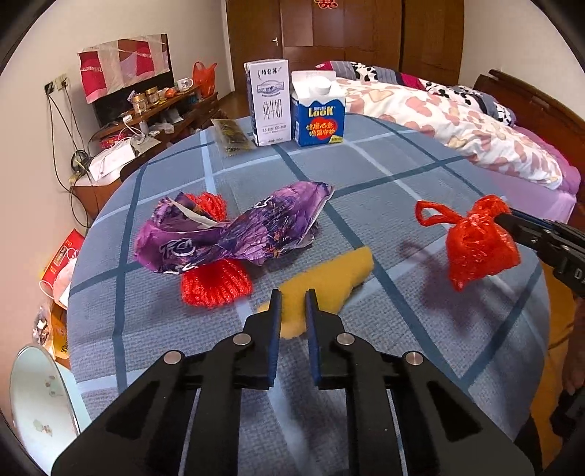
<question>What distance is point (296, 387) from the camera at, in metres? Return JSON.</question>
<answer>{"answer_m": 0.115}</answer>
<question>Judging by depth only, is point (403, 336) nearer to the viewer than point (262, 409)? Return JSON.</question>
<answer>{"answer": false}</answer>
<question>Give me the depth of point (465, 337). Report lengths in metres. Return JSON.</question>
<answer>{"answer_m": 0.120}</answer>
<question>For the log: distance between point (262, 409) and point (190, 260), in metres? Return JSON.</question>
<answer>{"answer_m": 0.104}</answer>
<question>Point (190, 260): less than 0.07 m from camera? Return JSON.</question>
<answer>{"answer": false}</answer>
